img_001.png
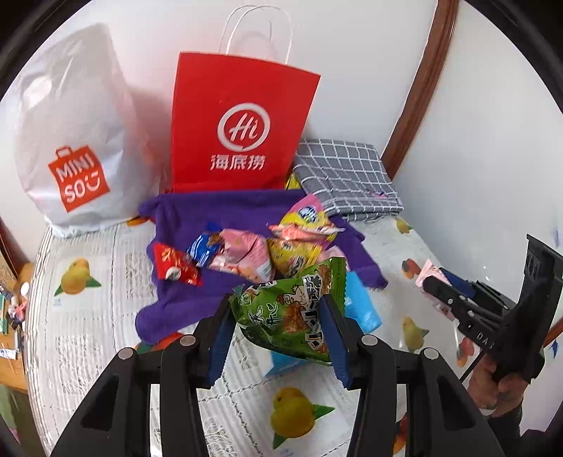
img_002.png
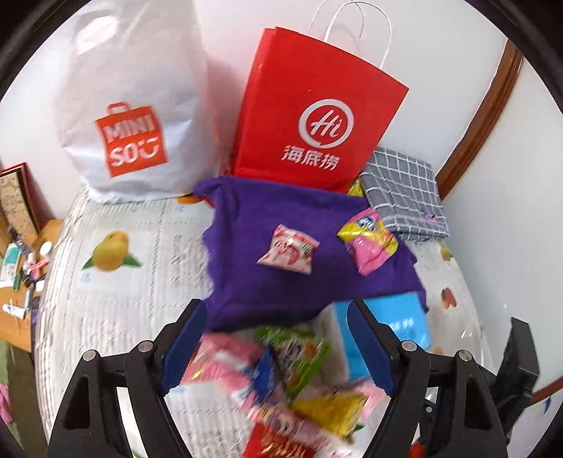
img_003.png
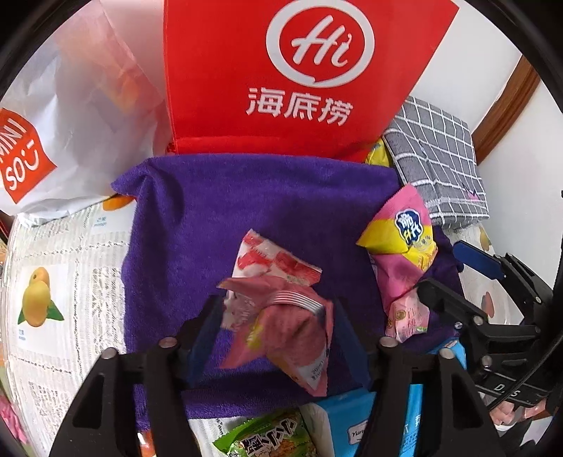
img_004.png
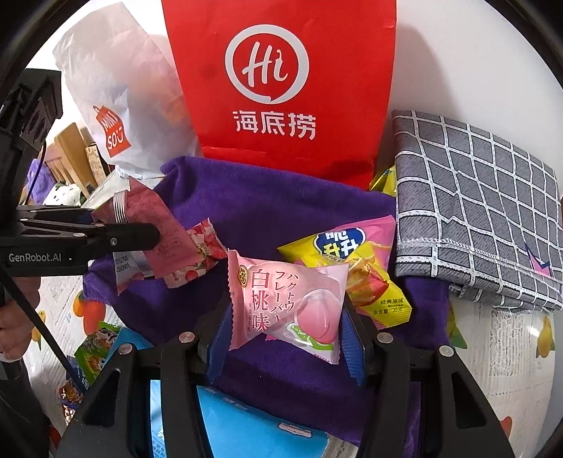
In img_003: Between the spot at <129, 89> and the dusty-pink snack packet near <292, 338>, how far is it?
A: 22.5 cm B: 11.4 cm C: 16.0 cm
A
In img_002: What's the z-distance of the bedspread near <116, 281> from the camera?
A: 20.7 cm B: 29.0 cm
A
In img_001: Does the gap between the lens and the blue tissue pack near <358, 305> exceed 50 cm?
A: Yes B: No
B
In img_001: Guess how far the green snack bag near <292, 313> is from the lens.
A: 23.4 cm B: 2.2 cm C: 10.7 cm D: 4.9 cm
C
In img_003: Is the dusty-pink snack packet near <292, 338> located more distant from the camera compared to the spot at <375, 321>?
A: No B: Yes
A
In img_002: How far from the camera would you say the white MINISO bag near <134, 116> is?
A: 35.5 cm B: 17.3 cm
B
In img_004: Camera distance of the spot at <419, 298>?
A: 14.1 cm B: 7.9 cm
A
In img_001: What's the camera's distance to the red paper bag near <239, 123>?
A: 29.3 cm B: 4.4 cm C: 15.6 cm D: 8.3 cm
A
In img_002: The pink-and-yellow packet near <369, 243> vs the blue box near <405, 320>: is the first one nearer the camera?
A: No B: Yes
A
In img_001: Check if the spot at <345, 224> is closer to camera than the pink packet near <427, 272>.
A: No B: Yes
A
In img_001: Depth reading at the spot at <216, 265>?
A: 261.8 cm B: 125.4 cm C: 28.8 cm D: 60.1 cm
C
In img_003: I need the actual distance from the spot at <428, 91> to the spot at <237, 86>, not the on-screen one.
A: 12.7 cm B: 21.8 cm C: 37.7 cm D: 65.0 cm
C
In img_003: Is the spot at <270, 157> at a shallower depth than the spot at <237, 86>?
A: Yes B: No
B
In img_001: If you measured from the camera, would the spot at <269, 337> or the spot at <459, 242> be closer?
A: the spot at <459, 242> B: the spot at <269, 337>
B
